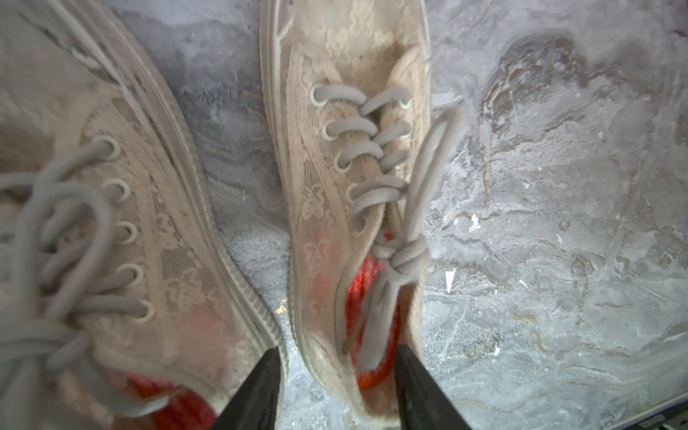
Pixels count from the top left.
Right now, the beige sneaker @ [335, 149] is 0.082m from the gripper tips.
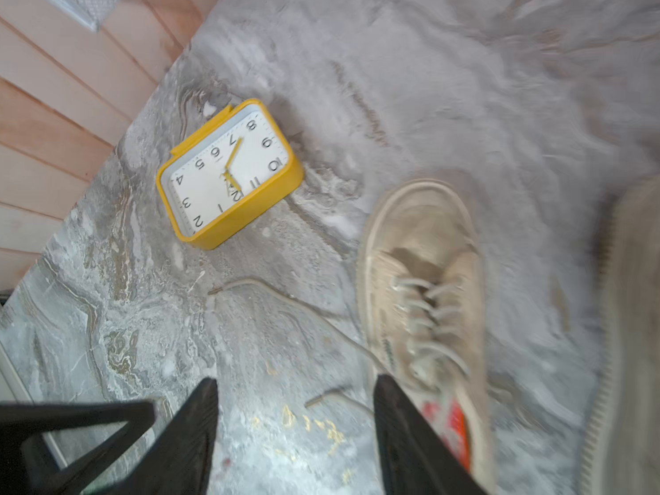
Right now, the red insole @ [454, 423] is 0.153m from the gripper tips.
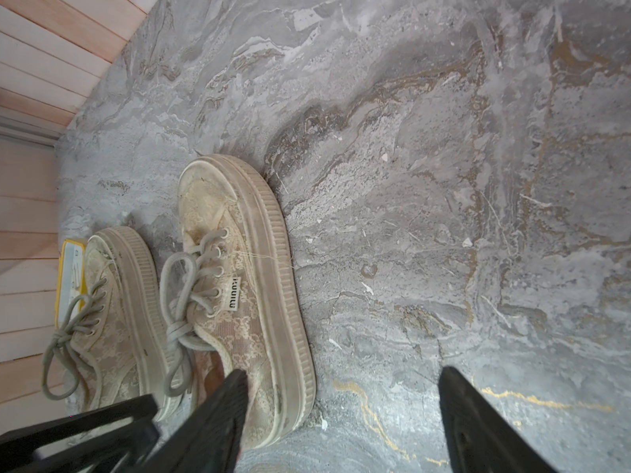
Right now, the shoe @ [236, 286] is 0.146m from the gripper tips.
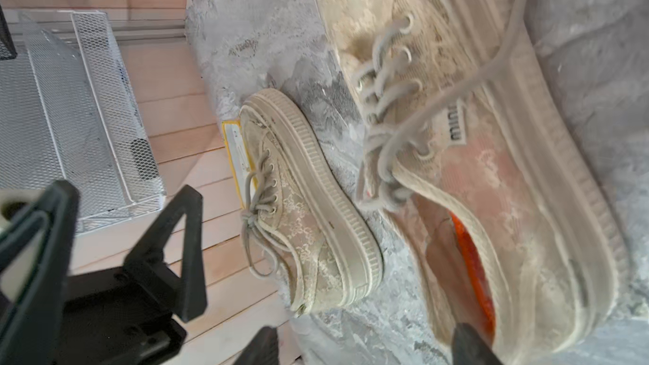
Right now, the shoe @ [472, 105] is 0.102m from the gripper tips.
